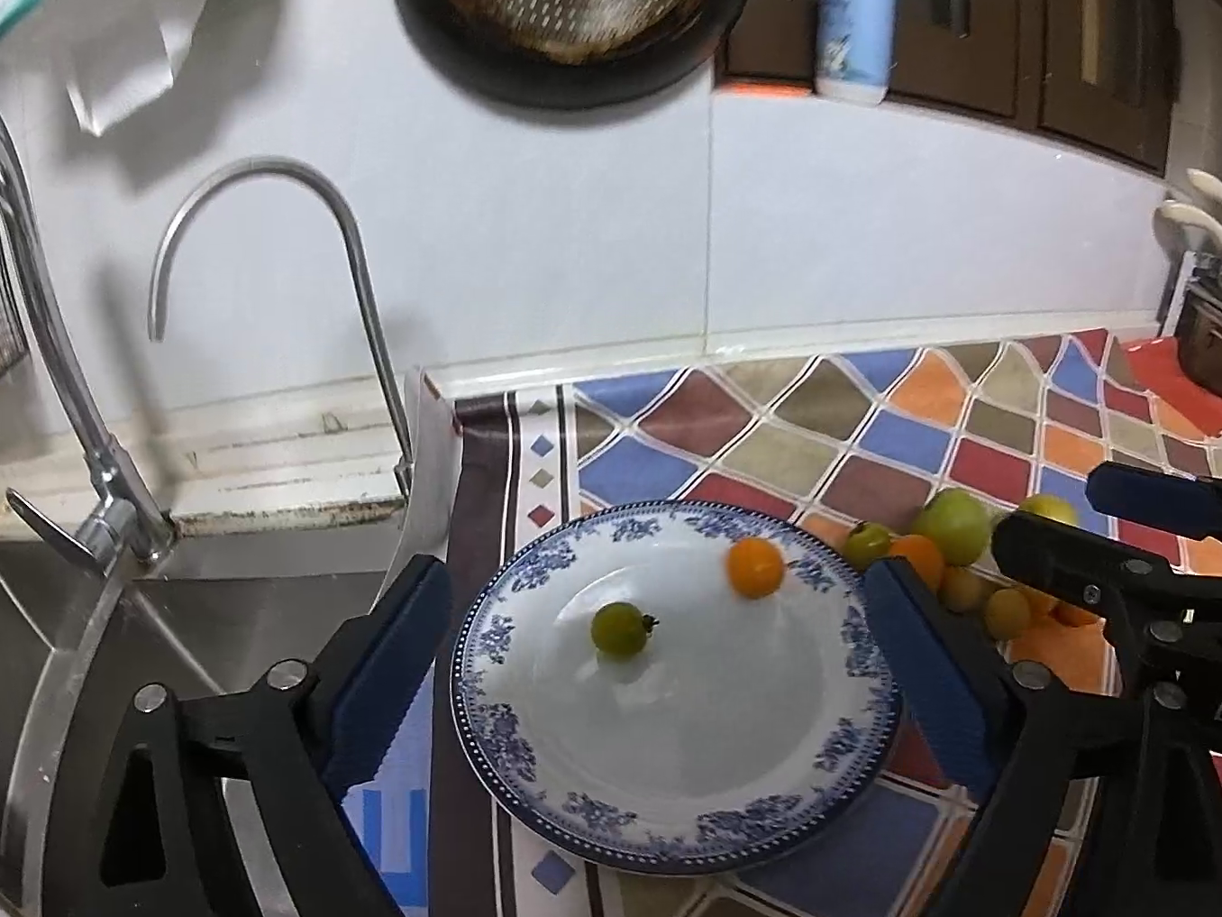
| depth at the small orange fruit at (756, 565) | 11.1 inches. |
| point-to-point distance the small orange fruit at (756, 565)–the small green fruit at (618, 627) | 3.2 inches. |
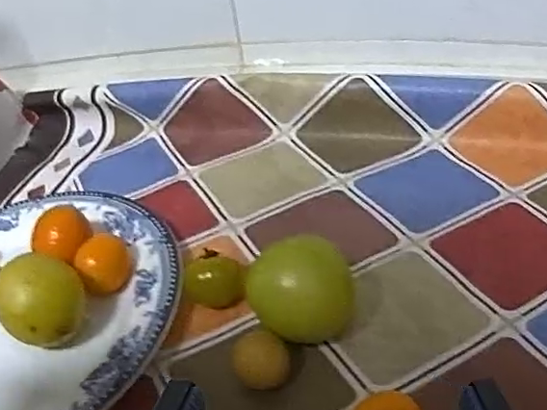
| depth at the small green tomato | 11.7 inches. |
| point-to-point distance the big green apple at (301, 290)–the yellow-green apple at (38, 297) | 5.2 inches. |
